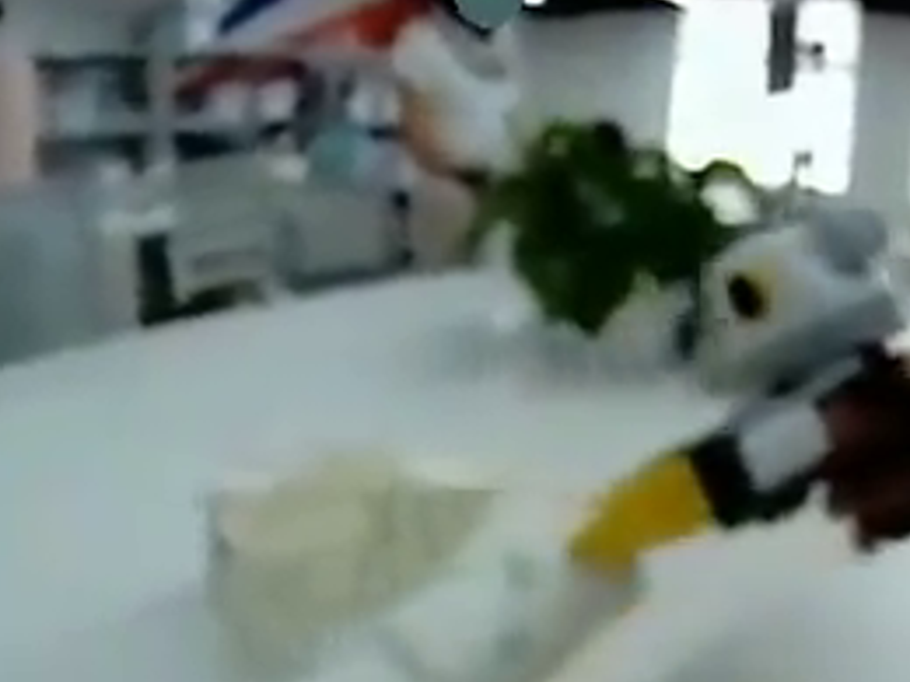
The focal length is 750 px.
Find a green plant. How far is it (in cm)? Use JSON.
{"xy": [600, 211], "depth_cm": 77.4}
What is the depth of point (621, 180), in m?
0.80
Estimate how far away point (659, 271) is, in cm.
84.1
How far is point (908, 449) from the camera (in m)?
0.28
